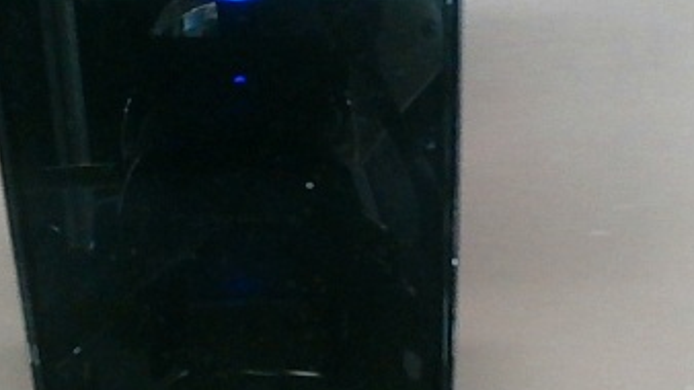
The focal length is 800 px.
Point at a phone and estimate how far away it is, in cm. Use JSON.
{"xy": [226, 91], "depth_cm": 11.7}
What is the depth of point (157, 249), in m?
0.124
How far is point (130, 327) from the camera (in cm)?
12.8
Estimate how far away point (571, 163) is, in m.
0.191
